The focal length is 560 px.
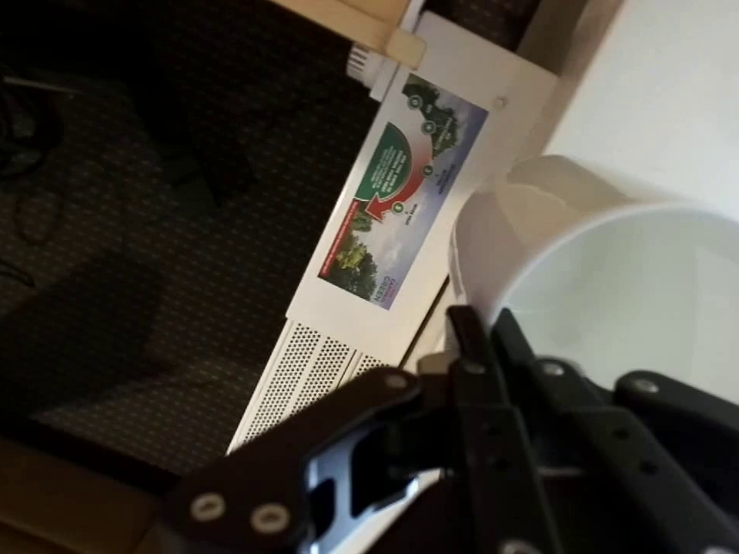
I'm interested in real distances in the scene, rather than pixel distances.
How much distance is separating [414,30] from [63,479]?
1267 millimetres

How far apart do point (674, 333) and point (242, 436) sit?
19.09 inches

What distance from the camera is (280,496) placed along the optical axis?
0.088 meters

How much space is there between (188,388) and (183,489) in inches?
51.32

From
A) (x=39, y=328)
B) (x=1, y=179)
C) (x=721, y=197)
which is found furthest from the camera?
(x=39, y=328)

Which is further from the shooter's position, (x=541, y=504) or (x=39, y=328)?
(x=39, y=328)

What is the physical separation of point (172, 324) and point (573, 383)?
1.249m

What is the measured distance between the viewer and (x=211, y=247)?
1212 mm

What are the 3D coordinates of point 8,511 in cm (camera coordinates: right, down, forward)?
(-71.6, 46.6, 113.8)

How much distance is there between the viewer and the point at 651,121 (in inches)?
12.41

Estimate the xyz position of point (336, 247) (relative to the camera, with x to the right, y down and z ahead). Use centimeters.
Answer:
(-3.1, -2.8, 52.9)

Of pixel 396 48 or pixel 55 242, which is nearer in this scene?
pixel 396 48

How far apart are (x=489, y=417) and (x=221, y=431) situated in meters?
1.336

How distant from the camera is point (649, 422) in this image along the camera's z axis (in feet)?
0.370

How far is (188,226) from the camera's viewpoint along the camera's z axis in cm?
120.4

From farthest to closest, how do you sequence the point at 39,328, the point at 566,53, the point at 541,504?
the point at 39,328
the point at 566,53
the point at 541,504

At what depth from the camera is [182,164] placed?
3.685 feet

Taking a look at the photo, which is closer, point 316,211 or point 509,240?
point 509,240

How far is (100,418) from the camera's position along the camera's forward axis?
4.413 ft

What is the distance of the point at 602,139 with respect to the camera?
32.0 cm

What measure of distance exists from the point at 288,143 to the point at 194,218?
0.257 metres

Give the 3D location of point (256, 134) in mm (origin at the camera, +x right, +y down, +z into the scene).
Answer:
(-226, -287, 1141)

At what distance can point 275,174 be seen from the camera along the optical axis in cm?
115.7
